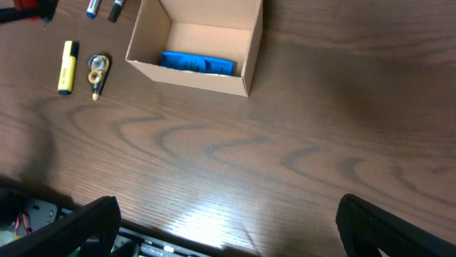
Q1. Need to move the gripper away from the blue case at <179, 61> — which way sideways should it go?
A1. right

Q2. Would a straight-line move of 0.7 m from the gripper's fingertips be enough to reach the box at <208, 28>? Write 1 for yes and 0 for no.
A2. 1

